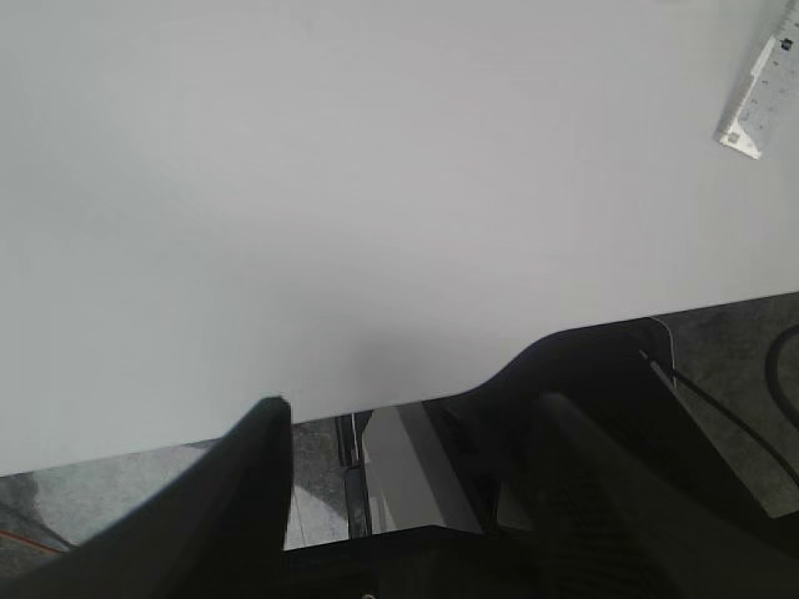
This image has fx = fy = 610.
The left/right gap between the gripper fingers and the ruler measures 182 millimeters right.
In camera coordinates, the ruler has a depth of 327 millimeters.
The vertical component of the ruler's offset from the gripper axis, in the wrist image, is 33 millimeters up.
